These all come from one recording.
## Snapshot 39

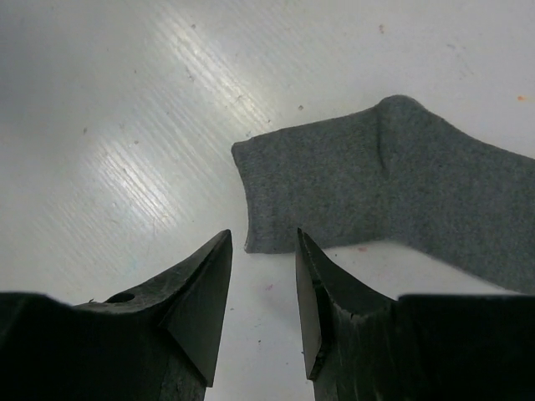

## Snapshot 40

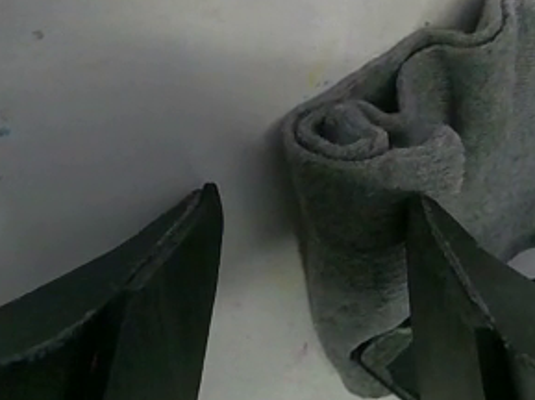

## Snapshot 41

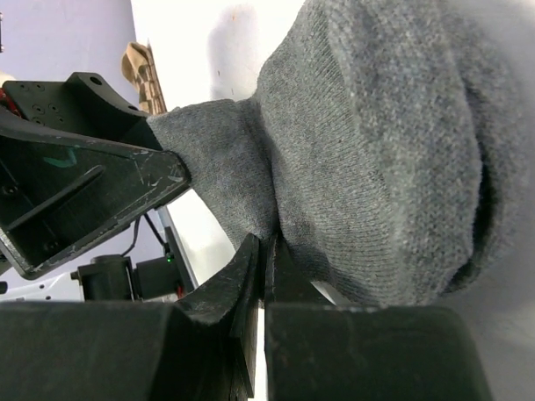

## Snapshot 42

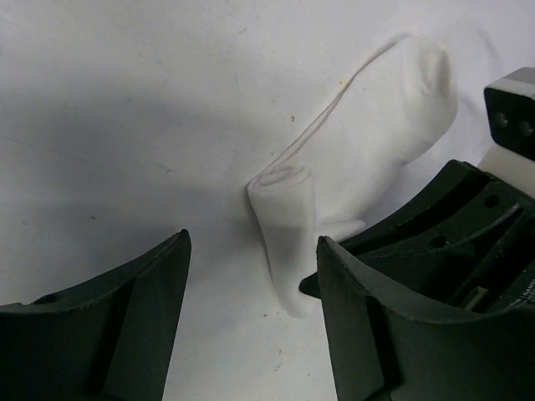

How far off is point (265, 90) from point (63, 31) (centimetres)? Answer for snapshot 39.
approximately 13.6 cm
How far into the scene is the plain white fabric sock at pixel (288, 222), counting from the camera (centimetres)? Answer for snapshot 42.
approximately 18.2 cm
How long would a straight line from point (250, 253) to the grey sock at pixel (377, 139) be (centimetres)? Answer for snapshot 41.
approximately 6.1 cm
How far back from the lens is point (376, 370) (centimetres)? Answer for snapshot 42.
approximately 6.9 cm
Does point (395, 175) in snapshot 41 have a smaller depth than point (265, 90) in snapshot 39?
yes
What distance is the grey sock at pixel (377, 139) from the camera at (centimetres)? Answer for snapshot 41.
approximately 6.9 cm
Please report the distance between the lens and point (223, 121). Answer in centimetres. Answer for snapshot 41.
approximately 14.4 cm
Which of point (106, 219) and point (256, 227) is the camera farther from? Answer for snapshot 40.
point (256, 227)
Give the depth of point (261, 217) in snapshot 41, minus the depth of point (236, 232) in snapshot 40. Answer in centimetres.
-2.5 cm
